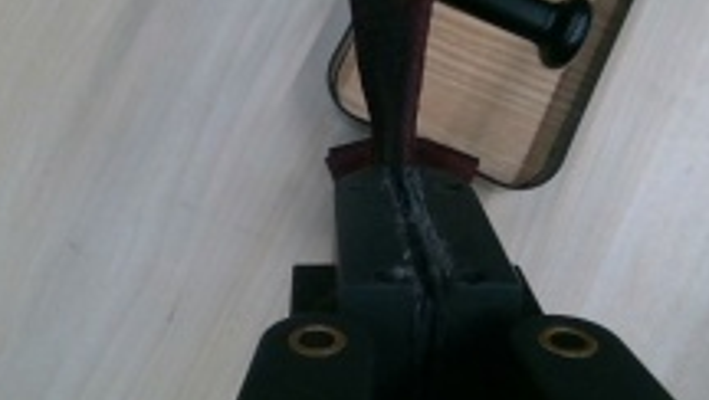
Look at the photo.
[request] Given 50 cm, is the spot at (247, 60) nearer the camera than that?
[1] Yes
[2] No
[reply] 1
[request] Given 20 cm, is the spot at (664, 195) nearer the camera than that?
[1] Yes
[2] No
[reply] 2
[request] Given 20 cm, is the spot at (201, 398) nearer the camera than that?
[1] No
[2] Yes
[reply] 1
